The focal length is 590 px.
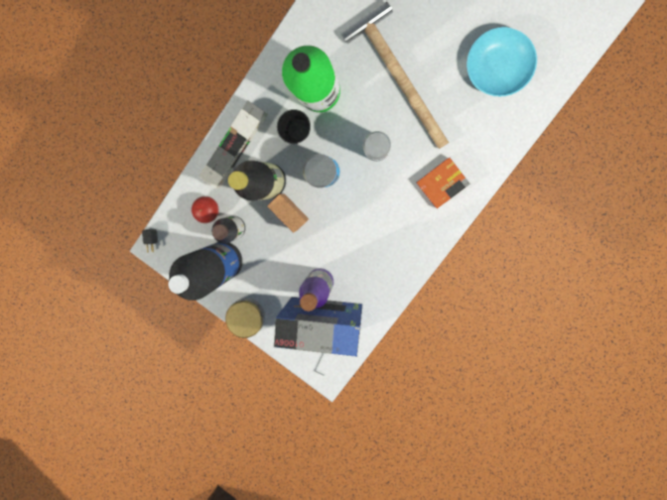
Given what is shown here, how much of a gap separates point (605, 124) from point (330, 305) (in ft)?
3.956

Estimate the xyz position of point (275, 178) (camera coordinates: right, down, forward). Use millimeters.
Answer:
(-112, -139, 1136)

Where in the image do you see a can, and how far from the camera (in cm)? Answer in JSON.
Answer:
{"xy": [245, 317], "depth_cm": 128.1}

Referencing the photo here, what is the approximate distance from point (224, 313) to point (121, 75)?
1133 mm

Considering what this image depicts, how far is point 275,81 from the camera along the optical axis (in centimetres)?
125.3

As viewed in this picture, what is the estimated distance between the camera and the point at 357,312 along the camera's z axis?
1197mm

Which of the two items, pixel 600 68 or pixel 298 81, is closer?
pixel 298 81

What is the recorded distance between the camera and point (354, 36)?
1.210 metres

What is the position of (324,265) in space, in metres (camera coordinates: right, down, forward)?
(-0.021, 0.034, 1.291)

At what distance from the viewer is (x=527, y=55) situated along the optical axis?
119.7 cm

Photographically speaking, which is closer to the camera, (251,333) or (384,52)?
(384,52)

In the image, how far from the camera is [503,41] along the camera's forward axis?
3.947 ft

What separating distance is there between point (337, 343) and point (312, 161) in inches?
13.91

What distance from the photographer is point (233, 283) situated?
4.299ft

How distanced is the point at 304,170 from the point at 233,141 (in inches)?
7.50

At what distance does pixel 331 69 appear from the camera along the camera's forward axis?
1012 millimetres

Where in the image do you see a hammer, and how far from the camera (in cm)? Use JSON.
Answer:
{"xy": [395, 67], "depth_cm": 120.8}

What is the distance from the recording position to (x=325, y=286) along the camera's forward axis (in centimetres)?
114.9

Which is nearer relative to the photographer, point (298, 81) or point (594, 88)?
point (298, 81)

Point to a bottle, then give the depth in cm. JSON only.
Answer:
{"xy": [204, 270], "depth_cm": 105.5}
